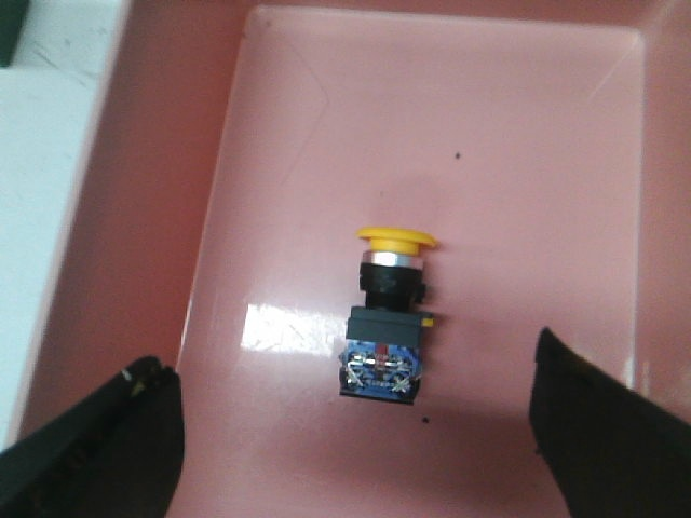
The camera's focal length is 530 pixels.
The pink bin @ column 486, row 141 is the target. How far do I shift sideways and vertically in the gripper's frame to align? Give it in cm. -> right 6.9 cm, up 2.6 cm
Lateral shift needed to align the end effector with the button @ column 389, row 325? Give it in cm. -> right 1.7 cm
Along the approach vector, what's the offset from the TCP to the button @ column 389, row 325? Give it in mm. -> approximately 105 mm
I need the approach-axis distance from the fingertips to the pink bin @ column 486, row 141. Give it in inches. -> approximately 6.9 in
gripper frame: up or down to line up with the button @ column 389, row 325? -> down
